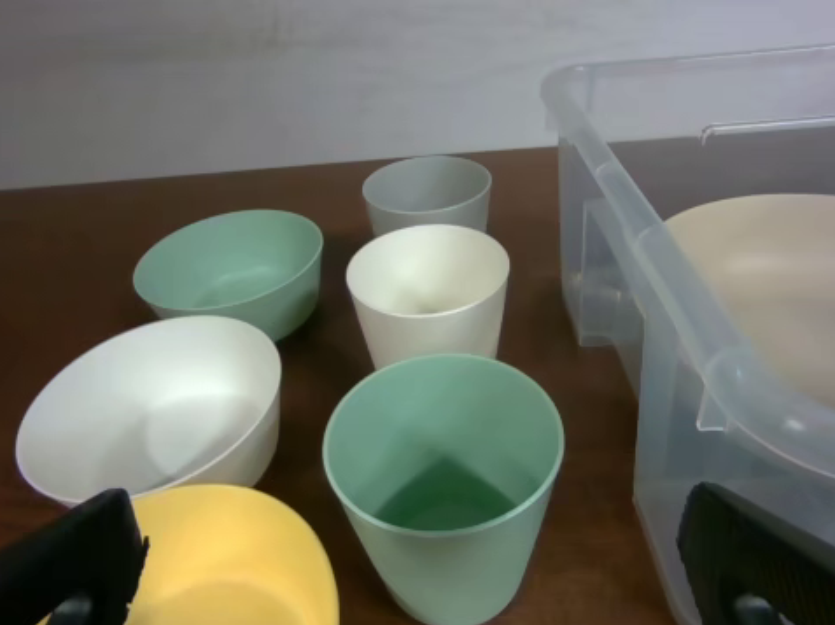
Q1. Viewed in portrait after a clockwise quarter-turn, does the yellow bowl located at x=237, y=575 lie toward the bottom or top?
A1. Top

Q2. Would the yellow bowl located at x=237, y=575 sit on the right once the photo is rotated through 180 degrees?
A2. Yes

